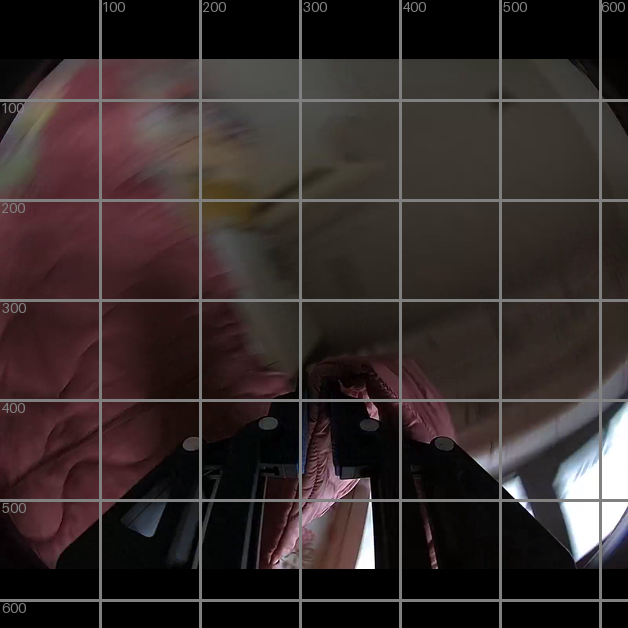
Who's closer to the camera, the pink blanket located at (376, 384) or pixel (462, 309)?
Should be the pink blanket located at (376, 384).
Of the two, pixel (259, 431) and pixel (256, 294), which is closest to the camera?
Pixel (259, 431) is closer.
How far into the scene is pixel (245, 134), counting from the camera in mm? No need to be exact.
The camera is 862 mm from pixel (245, 134).
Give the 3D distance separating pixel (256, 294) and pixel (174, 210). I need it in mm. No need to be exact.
Roughly 452 mm.
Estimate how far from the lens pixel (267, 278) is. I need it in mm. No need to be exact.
Close to 815 mm.
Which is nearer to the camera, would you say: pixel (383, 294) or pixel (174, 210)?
Pixel (174, 210), I think.
